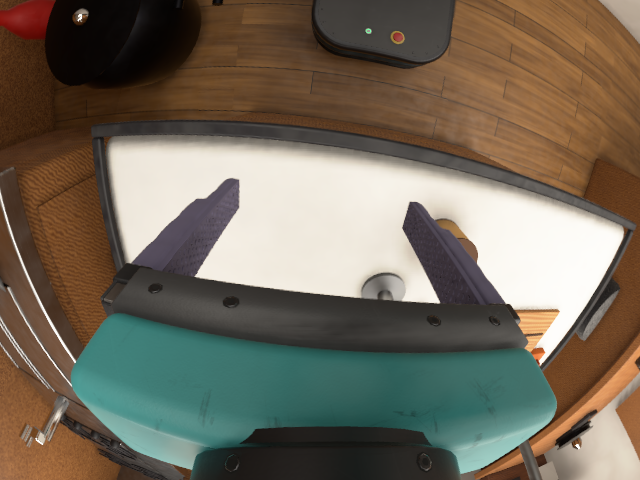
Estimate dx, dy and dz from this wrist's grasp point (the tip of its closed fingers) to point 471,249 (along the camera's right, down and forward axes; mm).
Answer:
(194, 40, 117)

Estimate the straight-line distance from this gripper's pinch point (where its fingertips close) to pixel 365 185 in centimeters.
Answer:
15.7

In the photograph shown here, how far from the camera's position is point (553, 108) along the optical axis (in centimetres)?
98.9

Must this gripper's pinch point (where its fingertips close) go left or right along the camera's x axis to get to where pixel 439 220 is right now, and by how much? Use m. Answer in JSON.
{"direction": "right", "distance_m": 0.166}

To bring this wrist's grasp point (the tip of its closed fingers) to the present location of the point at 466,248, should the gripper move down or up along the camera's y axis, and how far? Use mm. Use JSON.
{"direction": "down", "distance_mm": 38}

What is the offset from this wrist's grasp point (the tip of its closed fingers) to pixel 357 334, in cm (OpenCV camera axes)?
(0.7, 5.2, -13.9)

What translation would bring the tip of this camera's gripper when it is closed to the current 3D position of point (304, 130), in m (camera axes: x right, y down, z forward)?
(-0.021, -0.098, 0.094)

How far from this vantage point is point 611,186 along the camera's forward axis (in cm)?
96.7

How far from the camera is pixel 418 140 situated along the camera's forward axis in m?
0.908

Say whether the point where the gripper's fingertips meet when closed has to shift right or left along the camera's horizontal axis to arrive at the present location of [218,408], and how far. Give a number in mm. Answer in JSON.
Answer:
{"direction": "left", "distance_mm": 22}

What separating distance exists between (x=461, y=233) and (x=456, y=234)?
0.013 meters

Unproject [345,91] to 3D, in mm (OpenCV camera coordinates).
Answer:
(107, -623, 1046)

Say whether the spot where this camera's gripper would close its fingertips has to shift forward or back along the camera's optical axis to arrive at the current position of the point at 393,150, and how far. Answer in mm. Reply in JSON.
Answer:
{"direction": "forward", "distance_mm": 103}

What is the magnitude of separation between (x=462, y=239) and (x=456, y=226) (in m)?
0.044

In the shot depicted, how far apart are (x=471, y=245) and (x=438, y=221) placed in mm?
62

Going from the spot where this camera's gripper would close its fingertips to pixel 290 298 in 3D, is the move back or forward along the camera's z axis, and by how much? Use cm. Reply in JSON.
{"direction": "back", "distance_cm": 13.0}

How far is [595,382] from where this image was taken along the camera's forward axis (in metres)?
0.876

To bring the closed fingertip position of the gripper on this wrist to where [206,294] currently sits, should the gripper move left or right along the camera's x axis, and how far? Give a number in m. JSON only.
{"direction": "left", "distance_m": 0.035}

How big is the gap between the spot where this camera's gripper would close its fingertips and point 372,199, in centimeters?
16.6

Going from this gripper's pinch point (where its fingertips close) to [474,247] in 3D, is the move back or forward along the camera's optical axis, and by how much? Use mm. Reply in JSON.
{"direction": "forward", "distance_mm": 115}
